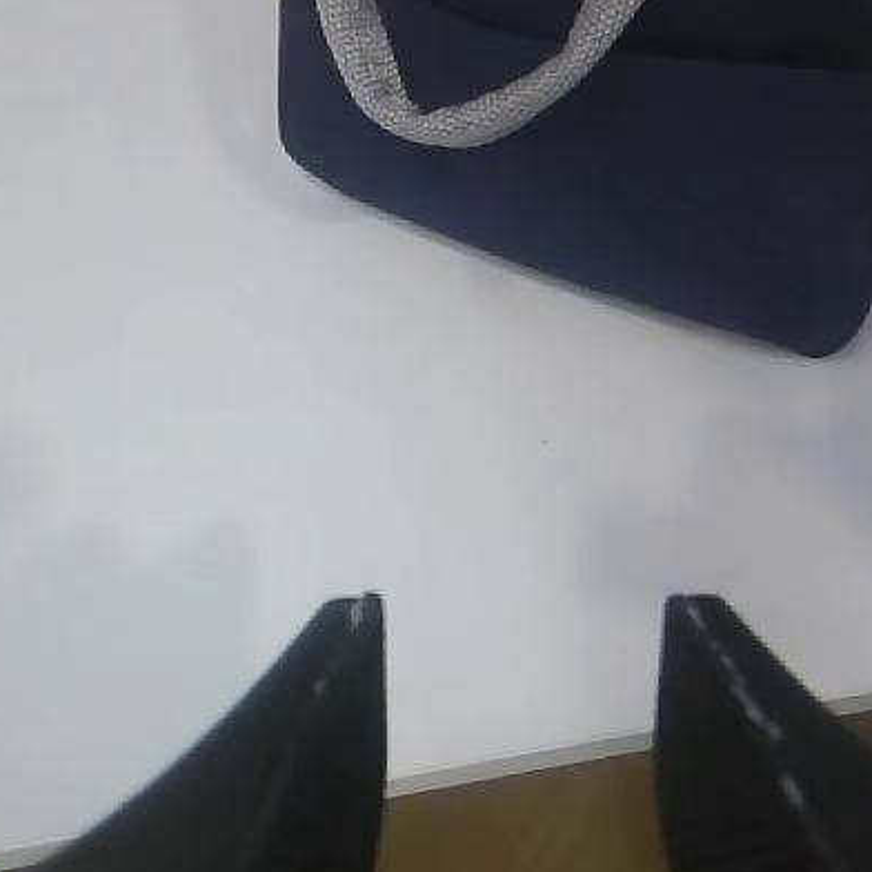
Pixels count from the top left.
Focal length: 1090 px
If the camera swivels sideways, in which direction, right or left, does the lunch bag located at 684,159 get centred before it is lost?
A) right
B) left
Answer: A) right
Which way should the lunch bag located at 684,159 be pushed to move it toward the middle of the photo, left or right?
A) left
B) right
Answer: A) left
